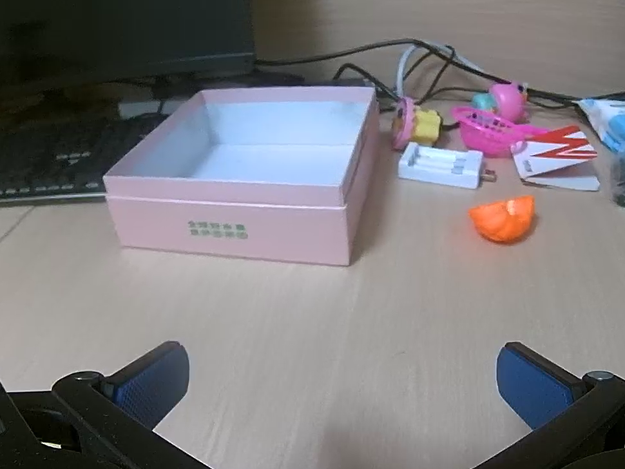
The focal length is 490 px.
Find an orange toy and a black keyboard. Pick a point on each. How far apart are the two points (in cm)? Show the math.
Orange toy: pixel (502, 220), depth ≈ 35.6 cm
Black keyboard: pixel (51, 162), depth ≈ 47.6 cm
Difference across the image ≈ 45.5 cm
Depth difference = 47.6 - 35.6 = 12.0 cm
Total distance = √(difference across the image² + depth difference²) = √(45.5² + 12.0²) = 47.1 cm
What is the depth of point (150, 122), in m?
0.512
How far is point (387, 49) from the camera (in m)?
0.580
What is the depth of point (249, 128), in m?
0.515
